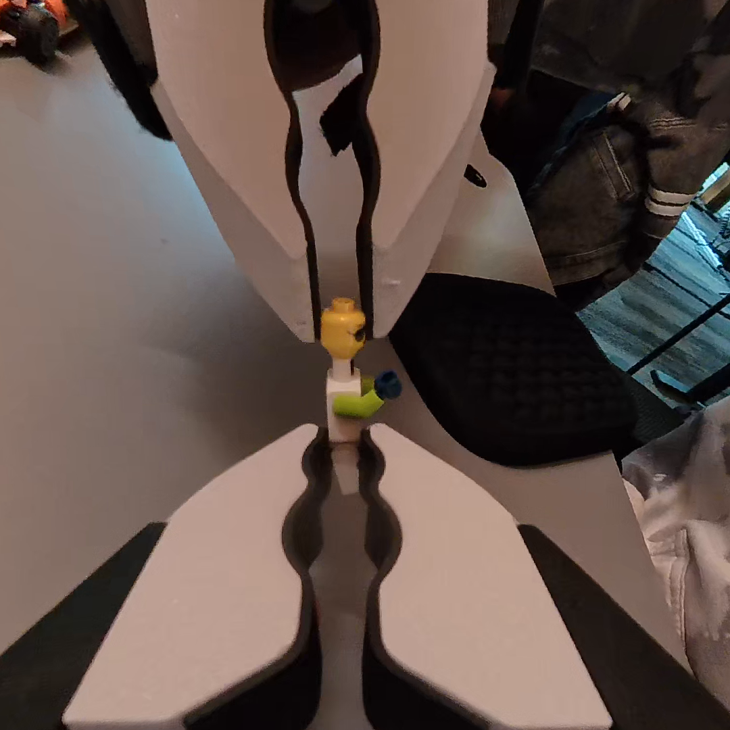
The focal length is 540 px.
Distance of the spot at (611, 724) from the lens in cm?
The camera sees the spot at (611, 724) at a depth of 5.7 cm.

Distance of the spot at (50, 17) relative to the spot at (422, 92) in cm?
Going straight from the spot at (422, 92) to the spot at (50, 17) covers 25.8 cm.

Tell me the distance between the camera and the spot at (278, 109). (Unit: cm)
From where the picture was taken, the spot at (278, 109) is about 11.6 cm away.

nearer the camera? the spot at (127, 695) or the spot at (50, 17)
Of the spot at (127, 695) and the spot at (50, 17), the lower depth value goes to the spot at (127, 695).

